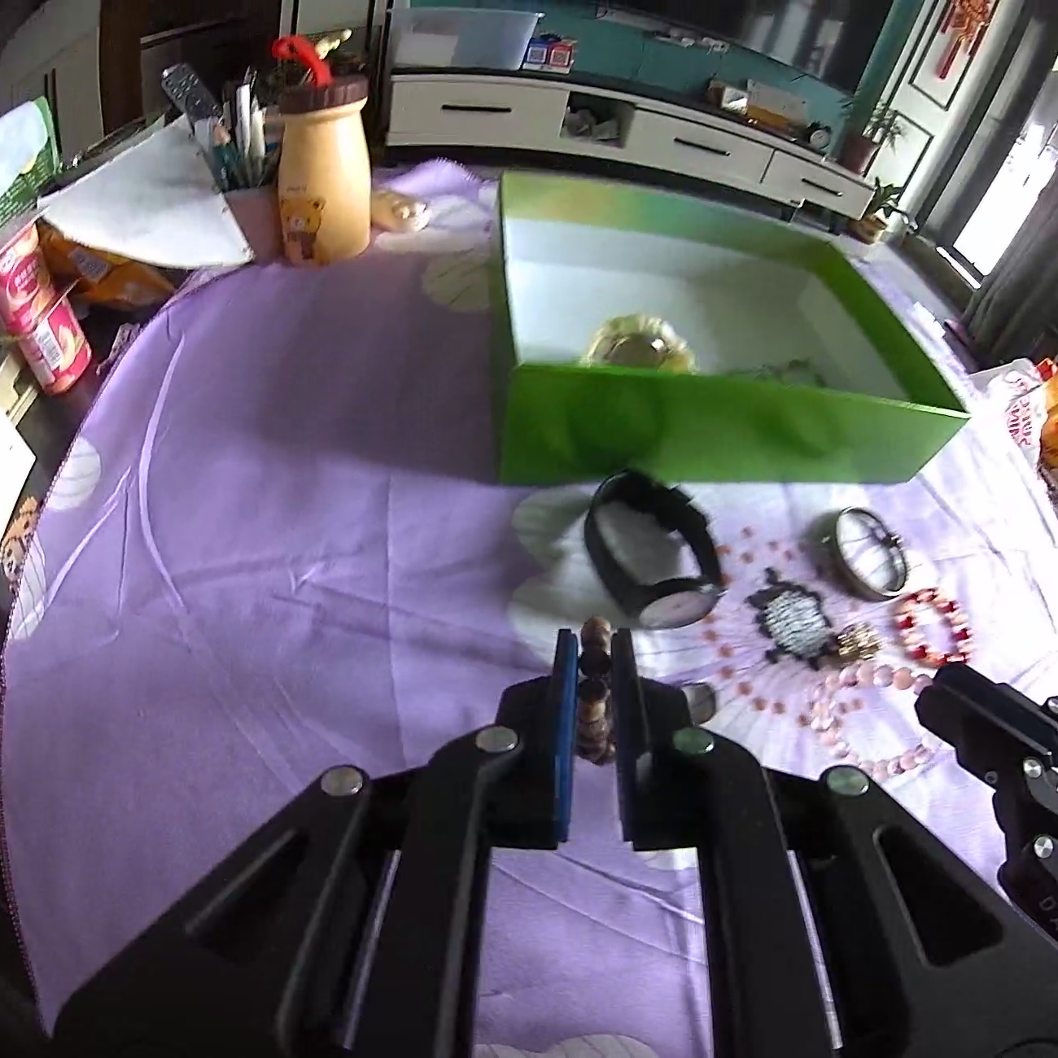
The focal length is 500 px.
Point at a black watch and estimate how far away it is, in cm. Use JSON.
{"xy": [670, 604], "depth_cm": 19.0}
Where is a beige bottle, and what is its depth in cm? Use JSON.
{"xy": [326, 155], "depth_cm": 23.1}
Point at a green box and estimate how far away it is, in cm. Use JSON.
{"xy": [755, 291], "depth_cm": 38.3}
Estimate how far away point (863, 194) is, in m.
1.686
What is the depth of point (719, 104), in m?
1.466
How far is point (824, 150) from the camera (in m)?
1.579
